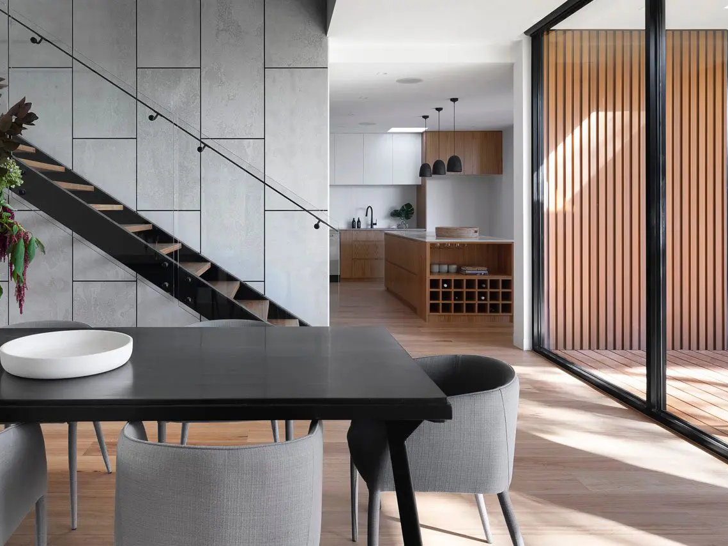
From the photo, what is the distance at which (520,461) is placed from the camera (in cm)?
339

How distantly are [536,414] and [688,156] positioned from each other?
2.84 meters

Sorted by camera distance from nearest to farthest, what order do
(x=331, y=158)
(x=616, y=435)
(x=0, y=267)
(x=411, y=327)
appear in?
(x=616, y=435) < (x=0, y=267) < (x=411, y=327) < (x=331, y=158)

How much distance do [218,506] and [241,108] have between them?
479 centimetres

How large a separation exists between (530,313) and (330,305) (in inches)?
69.5

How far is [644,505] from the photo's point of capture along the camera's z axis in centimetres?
288

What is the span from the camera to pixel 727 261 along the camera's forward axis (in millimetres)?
5809

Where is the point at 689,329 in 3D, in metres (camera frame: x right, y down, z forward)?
(2.62, 0.46, 5.89)

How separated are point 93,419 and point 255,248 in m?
4.24

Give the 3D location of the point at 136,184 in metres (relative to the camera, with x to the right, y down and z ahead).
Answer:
(-1.88, -0.73, 5.58)

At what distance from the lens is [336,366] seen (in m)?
1.91

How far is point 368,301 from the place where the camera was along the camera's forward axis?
9.42 meters

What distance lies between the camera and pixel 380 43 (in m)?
6.25

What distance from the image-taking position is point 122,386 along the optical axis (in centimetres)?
163

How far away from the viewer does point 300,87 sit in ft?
18.9

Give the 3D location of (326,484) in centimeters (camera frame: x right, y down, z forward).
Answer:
(-17, 92, 302)

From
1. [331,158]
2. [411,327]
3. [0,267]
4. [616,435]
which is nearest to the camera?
[616,435]

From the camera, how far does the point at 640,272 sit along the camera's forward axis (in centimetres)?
590

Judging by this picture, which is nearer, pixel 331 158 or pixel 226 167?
pixel 226 167

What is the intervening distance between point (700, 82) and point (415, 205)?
725 cm

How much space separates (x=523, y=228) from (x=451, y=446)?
4.53 meters

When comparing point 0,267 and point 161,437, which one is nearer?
point 161,437

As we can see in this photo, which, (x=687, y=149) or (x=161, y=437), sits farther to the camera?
(x=687, y=149)
